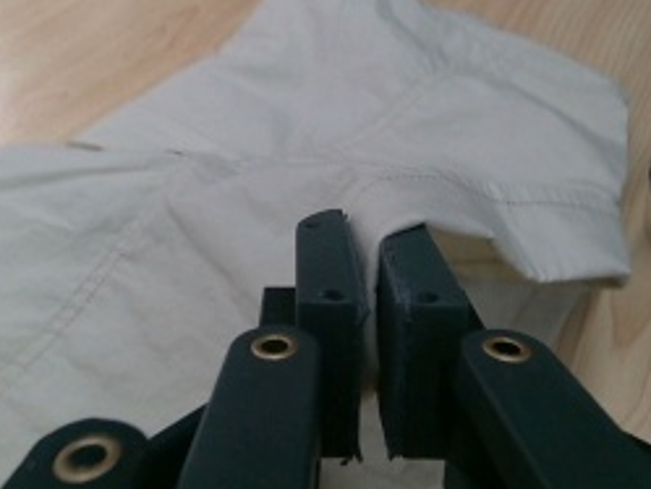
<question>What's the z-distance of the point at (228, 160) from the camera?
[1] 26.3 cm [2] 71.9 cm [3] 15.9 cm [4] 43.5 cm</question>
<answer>1</answer>
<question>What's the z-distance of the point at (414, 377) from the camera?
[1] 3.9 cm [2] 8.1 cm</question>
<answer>2</answer>
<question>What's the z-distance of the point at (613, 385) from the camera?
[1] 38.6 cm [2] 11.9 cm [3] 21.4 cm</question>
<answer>3</answer>
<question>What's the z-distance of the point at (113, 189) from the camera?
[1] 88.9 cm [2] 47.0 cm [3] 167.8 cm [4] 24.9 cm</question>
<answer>4</answer>
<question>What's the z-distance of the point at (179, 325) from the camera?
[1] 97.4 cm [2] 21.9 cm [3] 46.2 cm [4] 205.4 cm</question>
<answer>2</answer>
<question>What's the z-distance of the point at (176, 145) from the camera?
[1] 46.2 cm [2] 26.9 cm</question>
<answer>2</answer>
